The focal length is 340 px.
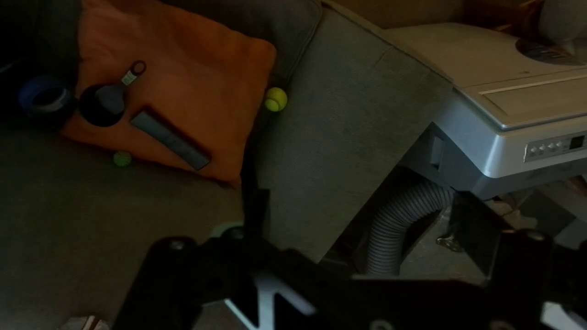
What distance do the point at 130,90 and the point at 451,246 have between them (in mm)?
1210

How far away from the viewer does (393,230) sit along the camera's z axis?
113.7 cm

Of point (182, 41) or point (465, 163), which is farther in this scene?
point (465, 163)

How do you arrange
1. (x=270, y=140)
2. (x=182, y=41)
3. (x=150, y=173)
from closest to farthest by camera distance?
(x=182, y=41)
(x=150, y=173)
(x=270, y=140)

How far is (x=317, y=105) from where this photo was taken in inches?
31.97

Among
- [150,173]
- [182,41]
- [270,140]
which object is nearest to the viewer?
[182,41]

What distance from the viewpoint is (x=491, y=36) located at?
1045mm

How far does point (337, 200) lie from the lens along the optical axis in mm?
855

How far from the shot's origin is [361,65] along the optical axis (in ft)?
2.43

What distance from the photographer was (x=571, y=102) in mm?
764

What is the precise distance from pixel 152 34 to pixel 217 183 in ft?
1.25

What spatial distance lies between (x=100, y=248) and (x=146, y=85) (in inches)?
13.40

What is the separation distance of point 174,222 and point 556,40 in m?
1.19

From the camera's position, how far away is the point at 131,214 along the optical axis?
28.44 inches

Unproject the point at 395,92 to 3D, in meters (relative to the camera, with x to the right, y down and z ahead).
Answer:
(0.214, -0.158, 0.721)

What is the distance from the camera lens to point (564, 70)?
2.846 feet

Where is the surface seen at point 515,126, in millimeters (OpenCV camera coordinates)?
(461, -84, 708)

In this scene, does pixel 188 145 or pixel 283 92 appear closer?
pixel 188 145

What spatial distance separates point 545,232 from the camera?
160.5 cm

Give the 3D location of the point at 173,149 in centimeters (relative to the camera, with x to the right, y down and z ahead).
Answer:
(-27.6, -3.7, 75.9)

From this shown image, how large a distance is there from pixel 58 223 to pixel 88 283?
13.4cm

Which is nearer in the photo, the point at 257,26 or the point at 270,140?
the point at 257,26

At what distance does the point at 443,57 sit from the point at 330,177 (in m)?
0.47
